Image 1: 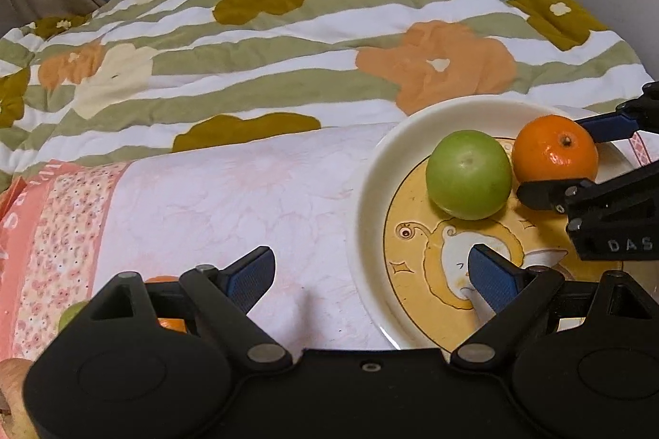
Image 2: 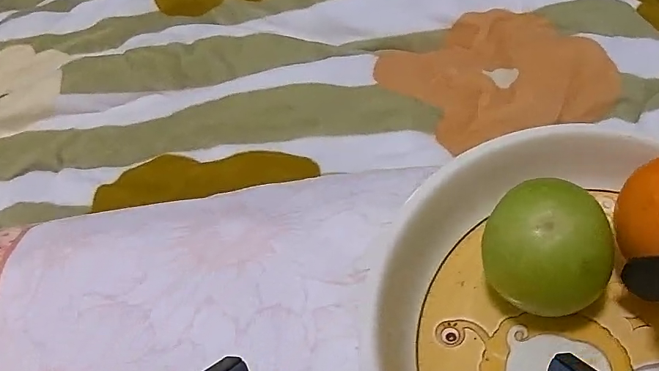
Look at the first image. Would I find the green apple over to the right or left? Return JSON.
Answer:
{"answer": "right"}
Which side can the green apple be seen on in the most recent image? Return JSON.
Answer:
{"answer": "right"}
